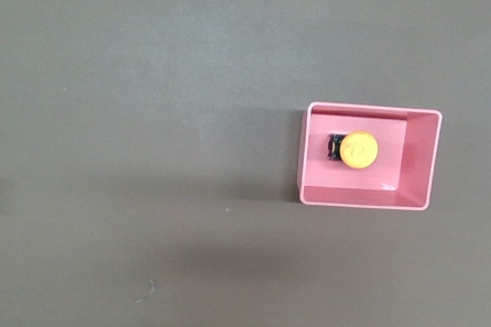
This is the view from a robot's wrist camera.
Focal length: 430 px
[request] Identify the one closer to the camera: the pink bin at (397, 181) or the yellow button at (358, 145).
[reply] yellow button
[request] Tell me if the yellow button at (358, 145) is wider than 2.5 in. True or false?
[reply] false
